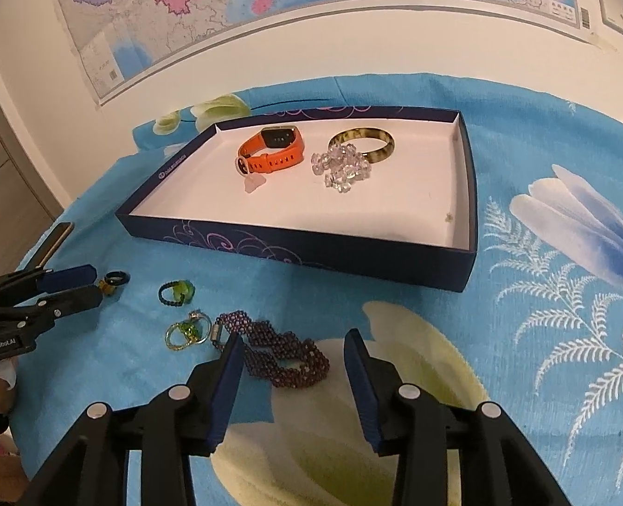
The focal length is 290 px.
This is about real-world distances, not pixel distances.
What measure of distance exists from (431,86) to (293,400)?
1.155 ft

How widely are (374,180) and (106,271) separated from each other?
257mm

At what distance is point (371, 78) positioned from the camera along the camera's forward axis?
309 mm

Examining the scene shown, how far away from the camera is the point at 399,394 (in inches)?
2.88

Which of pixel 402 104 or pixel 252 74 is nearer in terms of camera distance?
pixel 402 104

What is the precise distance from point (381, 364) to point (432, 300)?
0.062 meters

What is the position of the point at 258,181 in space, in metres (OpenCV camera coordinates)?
(-0.048, -0.066, 0.253)

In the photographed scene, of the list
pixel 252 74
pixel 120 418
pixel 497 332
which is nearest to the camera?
pixel 120 418

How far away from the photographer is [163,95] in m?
0.437

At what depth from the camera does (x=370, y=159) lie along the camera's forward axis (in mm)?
231

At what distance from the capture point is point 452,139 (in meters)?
0.240

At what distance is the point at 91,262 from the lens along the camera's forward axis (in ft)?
0.801

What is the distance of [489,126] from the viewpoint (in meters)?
0.266

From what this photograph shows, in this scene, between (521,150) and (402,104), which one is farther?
(402,104)

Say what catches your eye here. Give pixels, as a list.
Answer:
- green bead ring (177, 294)
- purple bead bracelet (286, 357)

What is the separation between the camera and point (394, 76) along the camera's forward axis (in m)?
0.299

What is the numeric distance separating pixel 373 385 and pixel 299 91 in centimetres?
37.8

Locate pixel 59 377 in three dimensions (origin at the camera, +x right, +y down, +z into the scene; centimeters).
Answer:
(-20.6, 9.9, 14.7)
